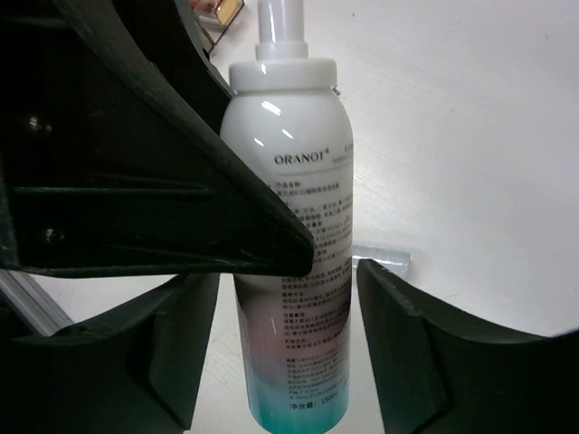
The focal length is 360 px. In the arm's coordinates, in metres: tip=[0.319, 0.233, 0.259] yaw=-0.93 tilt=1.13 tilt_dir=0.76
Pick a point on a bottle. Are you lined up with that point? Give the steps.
Bottle: pixel (286, 124)
Where the gripper would land if it went straight down: (286, 265)
Error right in the image: about 0.015 m
Error up in the image: about 0.034 m
Image right, in the arm's axes = (cos(yaw), sin(yaw)) = (cos(-0.93), sin(-0.93)) = (0.598, -0.802)
Image up, in the arm's axes = (-sin(yaw), cos(yaw)) = (0.802, 0.598)
Move = error right * image right + error up * image up = 0.015 * (0.598, -0.802) + 0.034 * (0.802, 0.598) = (0.036, 0.008) m
Goal = tip + move = (0.319, 0.233) + (0.036, 0.008) = (0.355, 0.241) m
Length of the move = sqrt(0.036^2 + 0.008^2) = 0.037 m
Lined up (within 0.02 m)? 0.037 >= 0.02, so no
